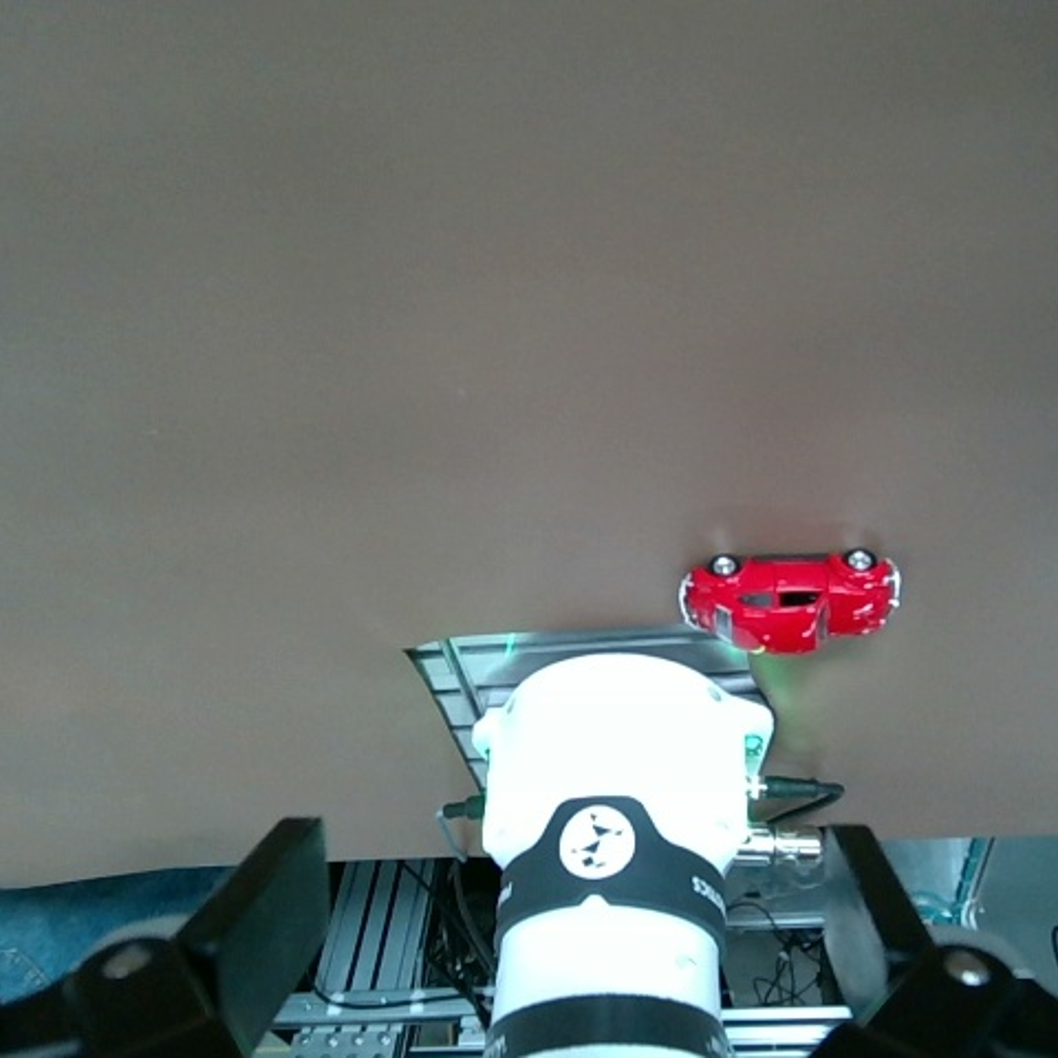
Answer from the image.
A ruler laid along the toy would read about 0.112 m.
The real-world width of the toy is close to 0.050 m.
